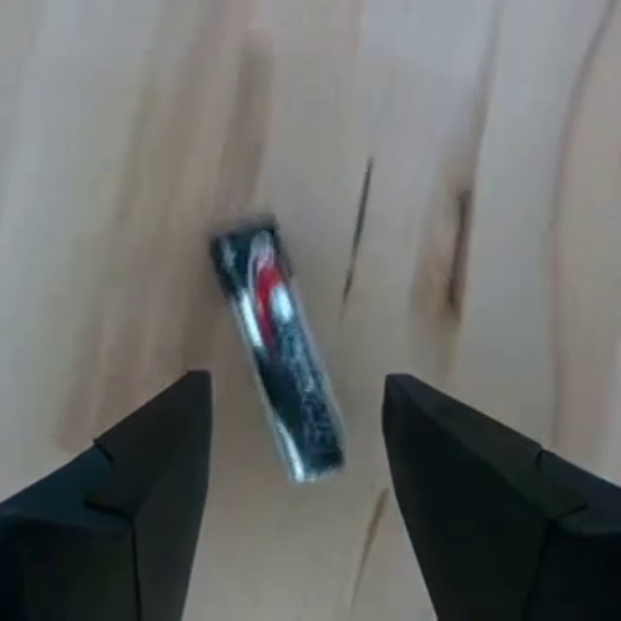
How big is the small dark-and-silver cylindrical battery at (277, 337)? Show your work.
Physical size ~ 5.0 cm
Endpoints: (238, 226), (326, 475)
Apparent size = sqrt((326 - 238)**2 + (475 - 226)**2) = 264 px
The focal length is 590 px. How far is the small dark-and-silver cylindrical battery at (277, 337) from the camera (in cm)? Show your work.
Depth = focal length * physical size / apparent size = 590 * 5.0 / 264 = 11.2 cm
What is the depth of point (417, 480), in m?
0.089
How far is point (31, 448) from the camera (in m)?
0.120
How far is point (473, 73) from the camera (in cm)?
12.0
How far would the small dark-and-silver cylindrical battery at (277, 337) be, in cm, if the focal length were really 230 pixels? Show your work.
Depth = focal length * physical size / apparent size = 230 * 5.0 / 264 = 4.4 cm
